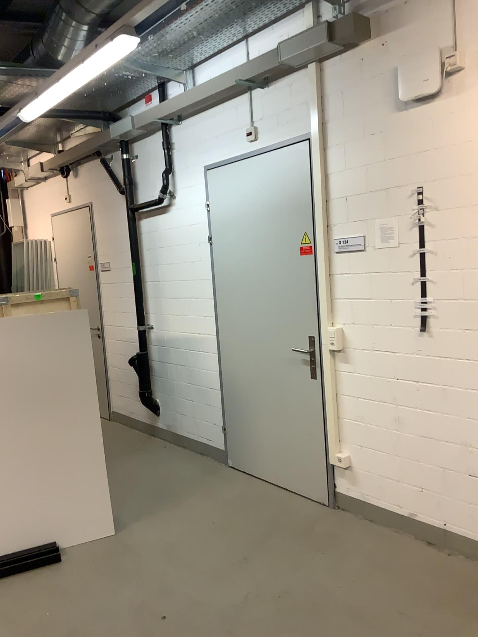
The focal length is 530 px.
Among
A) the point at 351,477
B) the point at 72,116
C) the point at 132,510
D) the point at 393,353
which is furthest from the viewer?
the point at 72,116

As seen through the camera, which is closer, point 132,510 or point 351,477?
point 351,477

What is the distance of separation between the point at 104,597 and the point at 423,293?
7.20 ft

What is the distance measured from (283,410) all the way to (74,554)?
1557mm

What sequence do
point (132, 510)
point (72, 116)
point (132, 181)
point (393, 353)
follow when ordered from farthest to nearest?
point (132, 181)
point (72, 116)
point (132, 510)
point (393, 353)

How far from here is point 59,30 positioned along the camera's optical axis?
3.64 m

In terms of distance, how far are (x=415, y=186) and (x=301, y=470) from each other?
1958 mm

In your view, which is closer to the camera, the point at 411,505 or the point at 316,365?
the point at 411,505

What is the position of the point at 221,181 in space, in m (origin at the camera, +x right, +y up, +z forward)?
(-0.12, 0.95, 3.87)

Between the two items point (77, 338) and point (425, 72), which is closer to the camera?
point (425, 72)

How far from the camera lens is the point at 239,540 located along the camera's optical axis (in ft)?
9.98

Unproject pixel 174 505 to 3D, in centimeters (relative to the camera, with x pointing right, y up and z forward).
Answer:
(-43, -130, 354)

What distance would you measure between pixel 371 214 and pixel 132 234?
2.64m

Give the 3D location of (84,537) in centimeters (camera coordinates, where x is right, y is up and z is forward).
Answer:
(-91, -134, 314)

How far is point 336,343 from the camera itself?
322 centimetres

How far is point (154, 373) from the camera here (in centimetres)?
495

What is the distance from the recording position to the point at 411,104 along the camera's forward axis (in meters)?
2.65

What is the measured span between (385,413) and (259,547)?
3.40 ft

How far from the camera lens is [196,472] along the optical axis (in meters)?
4.09

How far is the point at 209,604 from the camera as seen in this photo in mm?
2441

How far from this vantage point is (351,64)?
2920 mm

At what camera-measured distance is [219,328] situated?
4.12 m

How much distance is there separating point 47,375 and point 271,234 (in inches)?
66.0
